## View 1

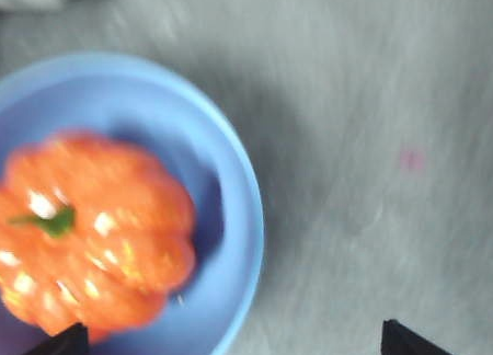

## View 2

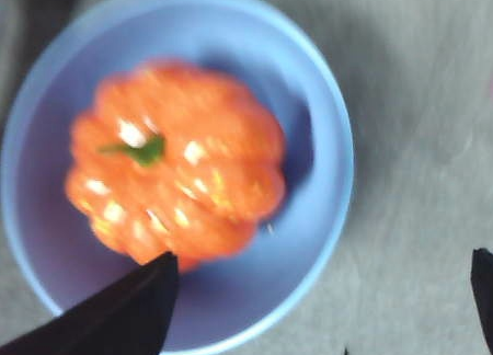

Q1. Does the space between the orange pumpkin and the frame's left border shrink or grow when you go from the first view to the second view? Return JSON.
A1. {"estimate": "grow"}

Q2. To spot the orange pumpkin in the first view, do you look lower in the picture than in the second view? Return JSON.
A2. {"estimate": "yes"}

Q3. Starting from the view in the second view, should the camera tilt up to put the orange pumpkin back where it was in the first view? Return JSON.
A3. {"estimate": "yes"}

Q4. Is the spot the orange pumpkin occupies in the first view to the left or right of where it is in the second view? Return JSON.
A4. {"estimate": "left"}

